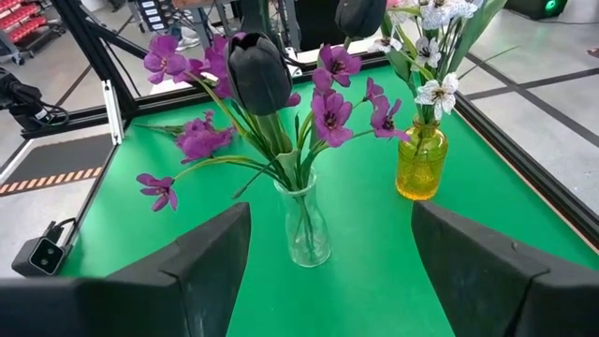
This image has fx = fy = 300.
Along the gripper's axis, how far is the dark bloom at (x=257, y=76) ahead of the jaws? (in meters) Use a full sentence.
Counting only the direction the gripper points, the dark bloom at (x=257, y=76) is ahead of the jaw tips by 0.063 meters.
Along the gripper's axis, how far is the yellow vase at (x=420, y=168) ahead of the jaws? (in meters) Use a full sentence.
Counting only the direction the gripper points, the yellow vase at (x=420, y=168) is ahead of the jaw tips by 0.300 meters.
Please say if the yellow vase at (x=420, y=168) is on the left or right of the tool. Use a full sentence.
Relative to my fingers, the yellow vase at (x=420, y=168) is on my right.
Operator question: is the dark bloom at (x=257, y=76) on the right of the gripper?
Nope.
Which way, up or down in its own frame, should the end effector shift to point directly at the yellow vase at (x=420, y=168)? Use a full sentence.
In the gripper's own frame, the vertical direction toward the yellow vase at (x=420, y=168) is down.
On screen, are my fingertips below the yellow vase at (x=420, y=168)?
Yep.
